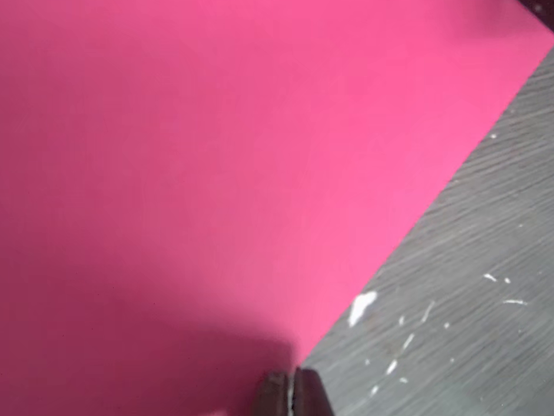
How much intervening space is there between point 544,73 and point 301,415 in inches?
5.11

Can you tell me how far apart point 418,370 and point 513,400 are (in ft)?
0.27

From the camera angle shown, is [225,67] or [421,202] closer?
[225,67]

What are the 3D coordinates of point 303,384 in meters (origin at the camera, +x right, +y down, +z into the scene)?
(0.006, 0.036, 0.090)

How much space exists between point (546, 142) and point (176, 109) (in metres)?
0.14

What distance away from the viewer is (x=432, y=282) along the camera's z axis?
0.13 m

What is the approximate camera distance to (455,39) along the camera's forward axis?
0.320ft

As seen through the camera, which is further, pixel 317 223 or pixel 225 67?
pixel 317 223

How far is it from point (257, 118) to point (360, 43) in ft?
0.09

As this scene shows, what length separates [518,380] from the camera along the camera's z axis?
0.18 m

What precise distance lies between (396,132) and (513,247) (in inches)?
3.38

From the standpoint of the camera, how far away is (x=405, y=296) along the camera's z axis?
0.399 feet

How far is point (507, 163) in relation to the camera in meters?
0.13

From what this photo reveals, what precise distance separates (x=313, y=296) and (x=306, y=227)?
0.060 feet

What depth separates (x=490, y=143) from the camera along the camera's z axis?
125 millimetres

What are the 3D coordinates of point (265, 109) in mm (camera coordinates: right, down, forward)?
(-2, -18, 75)

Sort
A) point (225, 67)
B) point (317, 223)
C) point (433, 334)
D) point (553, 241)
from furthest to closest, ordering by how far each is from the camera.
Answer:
point (553, 241) > point (433, 334) > point (317, 223) > point (225, 67)

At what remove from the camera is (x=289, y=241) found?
91 mm

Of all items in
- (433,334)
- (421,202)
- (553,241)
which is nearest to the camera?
(421,202)

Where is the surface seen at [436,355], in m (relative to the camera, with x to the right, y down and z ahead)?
(0.055, 0.046, 0.139)

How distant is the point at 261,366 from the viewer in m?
0.10

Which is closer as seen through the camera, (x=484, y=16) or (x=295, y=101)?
(x=295, y=101)

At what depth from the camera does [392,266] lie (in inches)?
4.50
